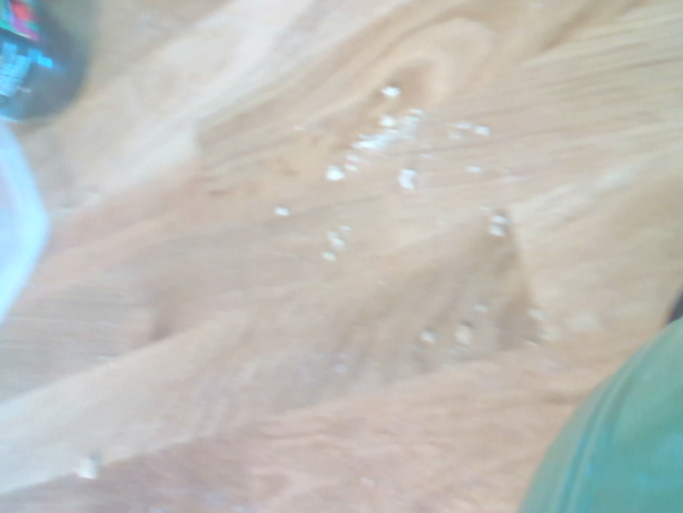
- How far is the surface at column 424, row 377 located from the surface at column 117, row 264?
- Around 8 in, point to point.
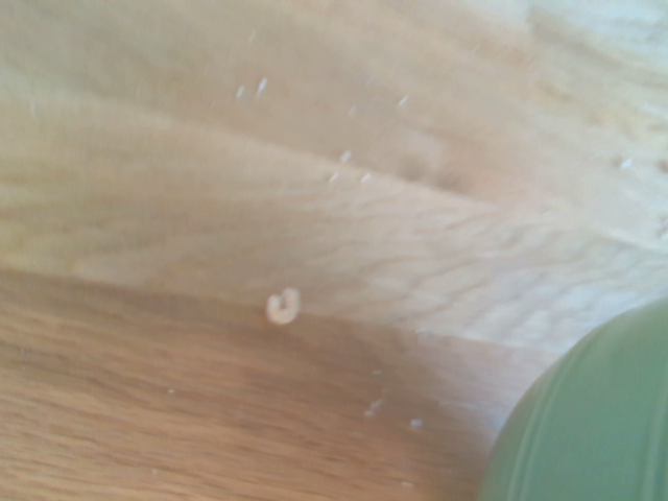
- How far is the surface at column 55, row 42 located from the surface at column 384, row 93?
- Around 4 in, point to point.
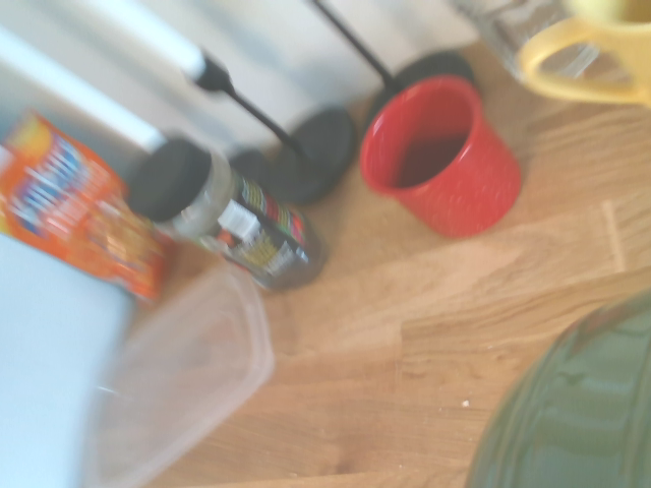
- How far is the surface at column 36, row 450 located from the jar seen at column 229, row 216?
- Around 12 in, point to point.
